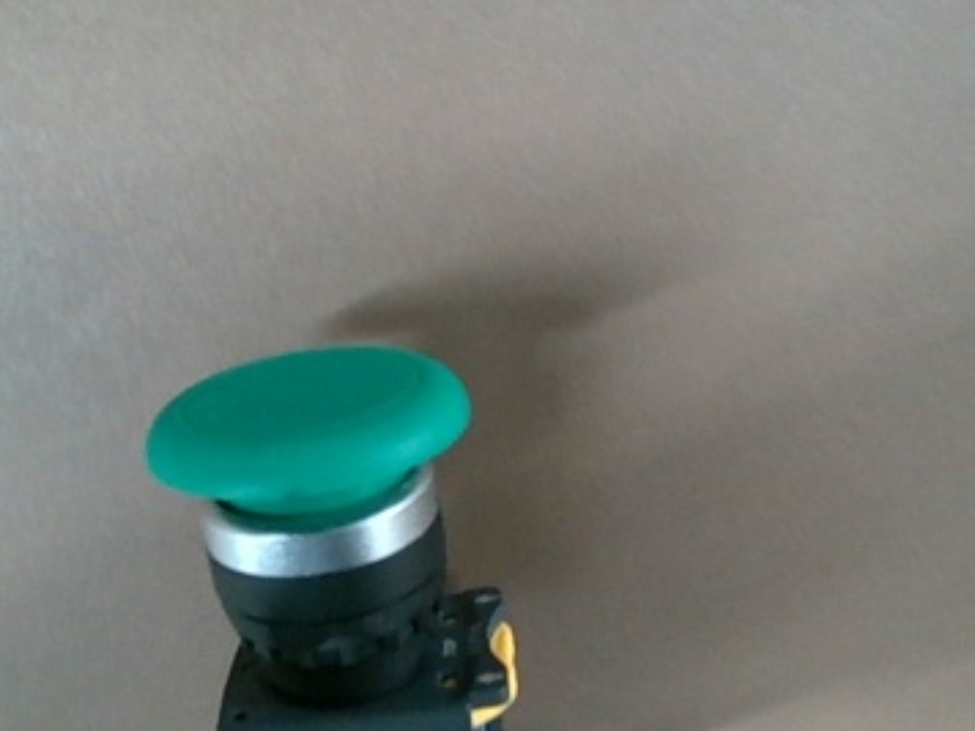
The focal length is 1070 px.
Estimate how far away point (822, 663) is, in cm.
16.7
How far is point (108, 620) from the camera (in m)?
0.18
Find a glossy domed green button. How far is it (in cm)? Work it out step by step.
Position in the image: (313, 433)
Edges: (145, 449), (467, 424)
Size in the image = √((467 - 145)² + (449 - 424)²) = 323 px
Actual size ≈ 3.9 cm
Distance from the camera = focal length × actual size / size in the image = 1070 × 3.9 / 323 = 12.9 cm
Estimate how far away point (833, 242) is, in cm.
14.5
